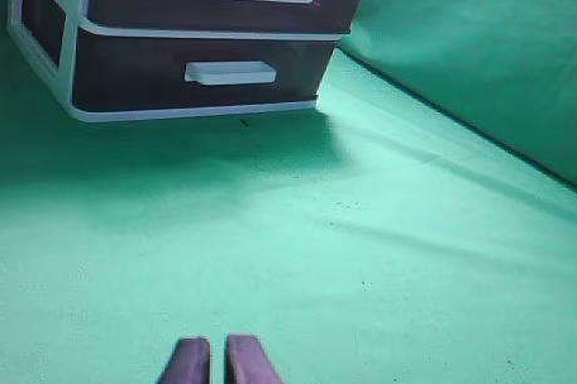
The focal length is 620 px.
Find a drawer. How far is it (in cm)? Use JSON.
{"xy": [124, 73], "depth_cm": 62.6}
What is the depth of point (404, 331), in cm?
49.1
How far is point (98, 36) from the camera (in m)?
0.588
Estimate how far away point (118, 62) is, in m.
0.614
